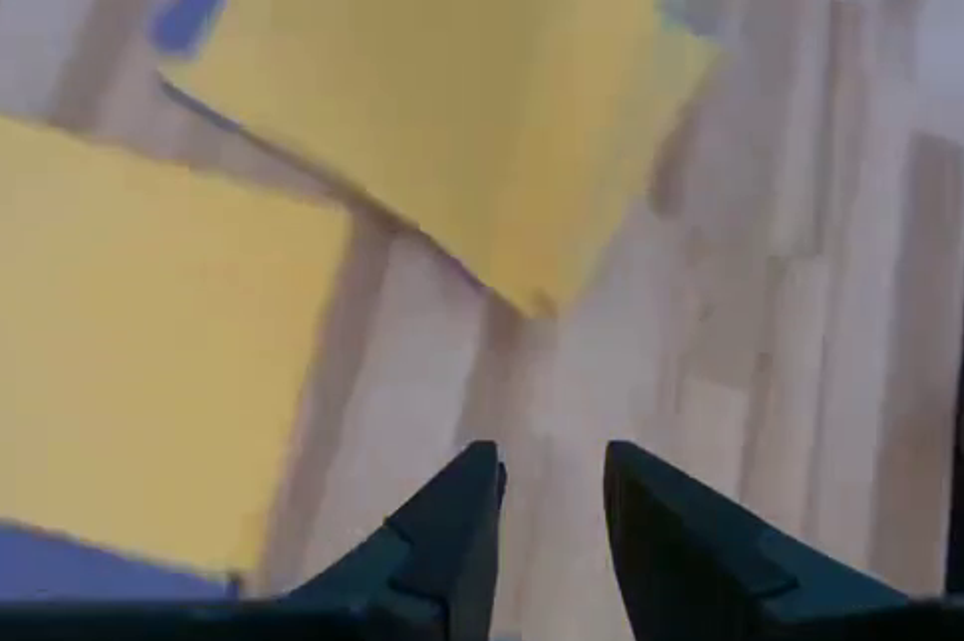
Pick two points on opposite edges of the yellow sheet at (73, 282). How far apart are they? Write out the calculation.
Physical size ≈ 23.3 cm
Edges: (7, 519), (111, 149)
Size in the image = √((111 − 7)² + (519 − 149)²) = 384 px
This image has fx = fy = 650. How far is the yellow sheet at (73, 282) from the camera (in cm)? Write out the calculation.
Depth = focal length × physical size ÷ size in the image = 650 × 23.3 ÷ 384 = 39.4 cm
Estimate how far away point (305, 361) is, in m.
0.393
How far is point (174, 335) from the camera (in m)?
0.389
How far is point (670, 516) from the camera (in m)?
0.077
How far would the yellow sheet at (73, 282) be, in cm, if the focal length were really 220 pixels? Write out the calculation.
Depth = focal length × physical size ÷ size in the image = 220 × 23.3 ÷ 384 = 13.3 cm
